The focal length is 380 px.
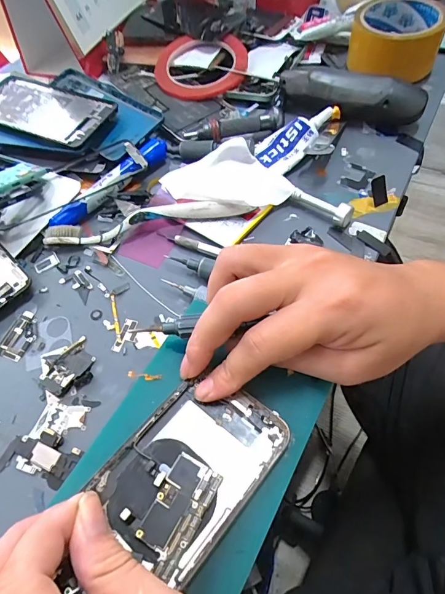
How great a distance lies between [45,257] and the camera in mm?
323

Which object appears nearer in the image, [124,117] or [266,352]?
[266,352]

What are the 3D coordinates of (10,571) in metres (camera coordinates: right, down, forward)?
(-0.078, 0.100, 0.138)

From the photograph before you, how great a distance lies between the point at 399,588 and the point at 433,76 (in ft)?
1.789

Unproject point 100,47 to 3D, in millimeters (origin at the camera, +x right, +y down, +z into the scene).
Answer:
(-155, -316, 480)

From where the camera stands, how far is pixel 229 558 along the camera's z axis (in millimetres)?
184

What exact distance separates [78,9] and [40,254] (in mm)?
324

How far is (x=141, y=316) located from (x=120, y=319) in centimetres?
1.6

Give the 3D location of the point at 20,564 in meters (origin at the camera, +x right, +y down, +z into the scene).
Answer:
(-0.075, 0.099, 0.140)

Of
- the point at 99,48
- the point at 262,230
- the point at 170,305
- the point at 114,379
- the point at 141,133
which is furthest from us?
the point at 99,48

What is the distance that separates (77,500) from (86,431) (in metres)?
0.064

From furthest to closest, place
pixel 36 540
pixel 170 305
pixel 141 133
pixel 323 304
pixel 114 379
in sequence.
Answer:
pixel 141 133
pixel 170 305
pixel 114 379
pixel 323 304
pixel 36 540

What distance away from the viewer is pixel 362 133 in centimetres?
37.8

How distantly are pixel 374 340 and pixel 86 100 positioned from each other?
391mm

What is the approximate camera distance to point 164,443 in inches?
8.43

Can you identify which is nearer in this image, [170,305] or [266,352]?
[266,352]

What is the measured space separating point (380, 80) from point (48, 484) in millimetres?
424

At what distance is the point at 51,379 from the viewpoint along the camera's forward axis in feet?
0.836

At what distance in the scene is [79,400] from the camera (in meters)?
0.250

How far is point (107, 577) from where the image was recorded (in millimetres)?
158

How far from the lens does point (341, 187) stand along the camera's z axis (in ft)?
1.115

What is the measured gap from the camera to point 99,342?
27.3 centimetres

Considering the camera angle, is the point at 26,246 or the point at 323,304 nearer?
the point at 323,304
